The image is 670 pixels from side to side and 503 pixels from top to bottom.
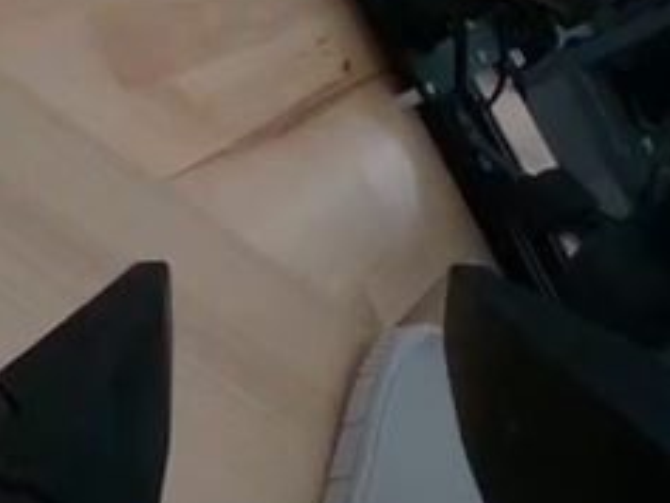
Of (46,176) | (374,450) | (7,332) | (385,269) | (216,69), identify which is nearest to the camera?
(7,332)

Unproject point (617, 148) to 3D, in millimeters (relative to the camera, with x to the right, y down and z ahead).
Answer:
(880, -332, 2993)

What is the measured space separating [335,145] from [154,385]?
0.496m

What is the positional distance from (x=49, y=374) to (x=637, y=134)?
320.3 cm

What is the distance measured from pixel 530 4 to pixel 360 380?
1.016 ft

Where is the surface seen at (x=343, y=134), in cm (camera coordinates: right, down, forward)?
(0.4, -7.6, 59.1)

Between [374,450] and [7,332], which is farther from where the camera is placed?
[374,450]

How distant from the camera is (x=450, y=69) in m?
0.696

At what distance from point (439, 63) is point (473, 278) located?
602 mm

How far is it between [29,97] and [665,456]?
1.032 feet

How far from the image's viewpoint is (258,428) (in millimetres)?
381

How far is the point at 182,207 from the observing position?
387 mm

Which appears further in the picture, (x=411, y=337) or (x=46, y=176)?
(x=411, y=337)

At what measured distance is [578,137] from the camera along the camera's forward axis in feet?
9.241

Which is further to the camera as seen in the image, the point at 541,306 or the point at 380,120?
the point at 380,120

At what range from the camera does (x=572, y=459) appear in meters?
0.081

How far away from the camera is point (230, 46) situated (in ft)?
1.731

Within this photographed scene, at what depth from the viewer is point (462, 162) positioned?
0.688m

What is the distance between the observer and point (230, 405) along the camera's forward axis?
0.374m

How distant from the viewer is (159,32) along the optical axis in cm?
48.1

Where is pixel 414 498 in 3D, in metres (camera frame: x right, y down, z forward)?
(0.032, 0.104, 0.409)

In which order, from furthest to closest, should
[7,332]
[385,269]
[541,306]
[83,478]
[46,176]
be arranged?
[385,269], [46,176], [7,332], [541,306], [83,478]

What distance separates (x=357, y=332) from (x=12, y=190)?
0.193 meters
